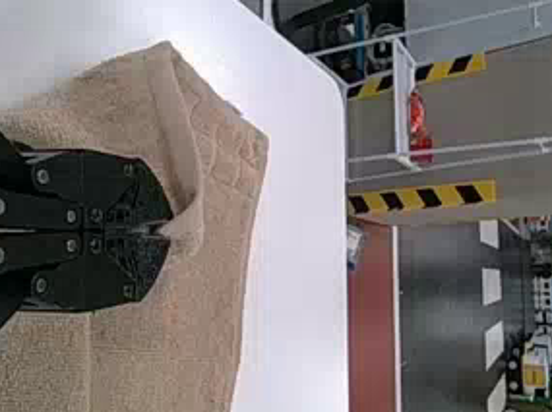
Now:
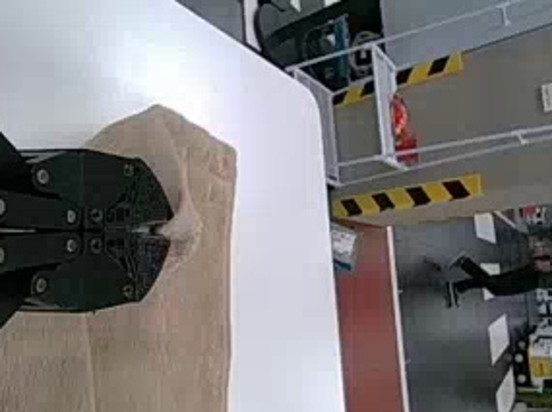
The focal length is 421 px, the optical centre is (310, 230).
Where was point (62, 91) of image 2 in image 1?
[44, 60]
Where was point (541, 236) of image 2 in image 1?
[543, 244]
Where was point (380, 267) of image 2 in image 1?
[383, 267]
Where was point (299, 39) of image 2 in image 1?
[317, 27]
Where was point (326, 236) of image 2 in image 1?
[342, 245]
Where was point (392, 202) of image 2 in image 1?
[401, 202]
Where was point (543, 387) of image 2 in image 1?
[534, 396]
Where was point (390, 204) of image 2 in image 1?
[399, 204]
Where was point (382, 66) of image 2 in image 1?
[402, 61]
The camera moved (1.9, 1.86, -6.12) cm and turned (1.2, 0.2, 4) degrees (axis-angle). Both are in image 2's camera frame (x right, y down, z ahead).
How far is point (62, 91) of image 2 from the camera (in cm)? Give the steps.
In image 1: (44, 60)
Lens distortion: small
Corrected for the turn = (44, 60) rotated by (-1.2, -0.2, -4) degrees = (33, 89)
Parallax in x = 33 - 62 = -29 px
Pixels from centre = 33 - 310 = -277 px
Depth = (focal length · move right - pixels from centre · move ahead) / parallax = (421 · 1.9 - (-277) · (-6.12)) / (-29) = (799.9 - 1695.24) / (-29) = -895.34 / (-29) = 30.9 cm
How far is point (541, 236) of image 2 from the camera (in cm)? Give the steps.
In image 1: (543, 244)
Lens distortion: small
Corrected for the turn = (543, 244) rotated by (-1.2, -0.2, -4) degrees = (542, 237)
Parallax in x = 542 - 541 = 1 px, too small to triangulate
Depth ≈ 1307.2 cm
